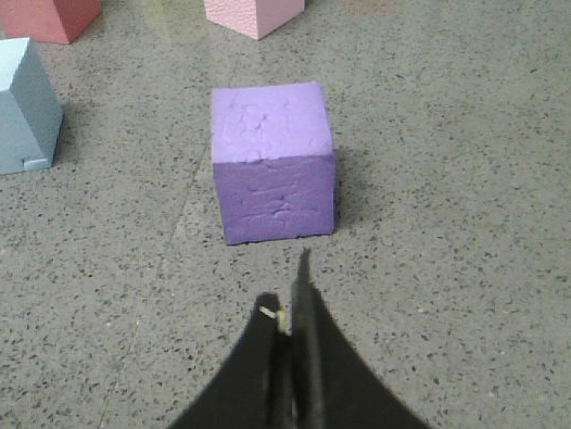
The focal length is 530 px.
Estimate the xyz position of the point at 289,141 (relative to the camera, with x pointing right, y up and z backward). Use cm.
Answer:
(0.2, 3.5, -25.2)

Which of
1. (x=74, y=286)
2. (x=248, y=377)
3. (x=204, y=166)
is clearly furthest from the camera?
(x=204, y=166)

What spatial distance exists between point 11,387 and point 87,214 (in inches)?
4.02

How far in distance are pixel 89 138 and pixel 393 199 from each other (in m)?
0.203

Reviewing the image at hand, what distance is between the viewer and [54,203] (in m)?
0.316

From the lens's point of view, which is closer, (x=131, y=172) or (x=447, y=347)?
(x=447, y=347)

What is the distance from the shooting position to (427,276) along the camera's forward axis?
268mm

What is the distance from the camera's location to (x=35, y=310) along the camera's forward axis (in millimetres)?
266

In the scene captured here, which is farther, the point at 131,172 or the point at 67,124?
the point at 67,124

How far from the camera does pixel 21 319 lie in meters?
0.263

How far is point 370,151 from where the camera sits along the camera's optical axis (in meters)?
0.332

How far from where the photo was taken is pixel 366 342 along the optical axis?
246 millimetres

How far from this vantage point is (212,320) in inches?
10.12

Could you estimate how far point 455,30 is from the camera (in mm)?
424

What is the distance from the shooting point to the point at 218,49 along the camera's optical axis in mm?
424

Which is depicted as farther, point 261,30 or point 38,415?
point 261,30

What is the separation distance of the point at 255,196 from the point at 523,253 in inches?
5.46

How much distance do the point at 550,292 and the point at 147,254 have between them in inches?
7.94

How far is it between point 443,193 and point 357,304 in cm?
9.0

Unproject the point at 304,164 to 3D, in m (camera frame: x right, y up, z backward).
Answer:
(0.009, 0.023, -0.250)

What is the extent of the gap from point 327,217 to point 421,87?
15.2cm

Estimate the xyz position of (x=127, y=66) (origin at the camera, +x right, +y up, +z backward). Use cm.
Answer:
(-12.3, 11.5, -41.2)

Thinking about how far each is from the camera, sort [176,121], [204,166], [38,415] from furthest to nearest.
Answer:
[176,121] > [204,166] > [38,415]
